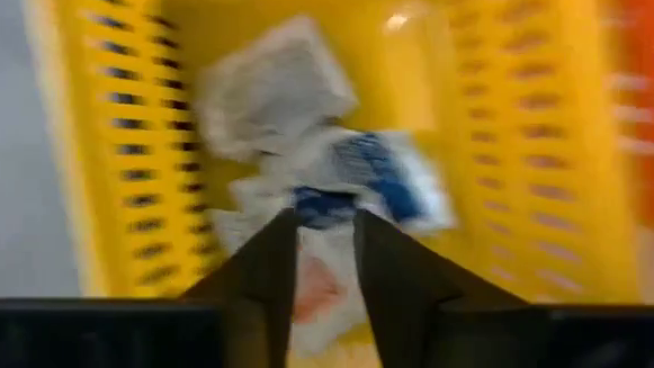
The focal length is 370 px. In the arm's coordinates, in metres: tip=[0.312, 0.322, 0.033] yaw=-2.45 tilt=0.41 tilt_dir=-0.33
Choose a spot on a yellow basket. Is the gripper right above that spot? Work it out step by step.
Yellow basket: at (467, 42)
Spot straight below the gripper: (333, 227)
Error right in the picture ≈ 0.039 m
Error up in the picture ≈ 0.055 m
Picture right, in the arm's axes = (cos(yaw), sin(yaw)) = (cos(-2.45), sin(-2.45)) = (-0.770, -0.638)
Picture up, in the arm's axes = (-sin(yaw), cos(yaw)) = (0.638, -0.770)
Move = error right × picture right + error up × picture up = 0.039 × (-0.770, -0.638) + 0.055 × (0.638, -0.770) = (0.005, -0.067) m
New position = tip + move = (0.312, 0.322) + (0.005, -0.067) = (0.317, 0.255) m
Length of the move = √(0.005² + (-0.067)²) = 0.067 m
Lined up (within 0.02 m)? 0.067 ≥ 0.02, so no
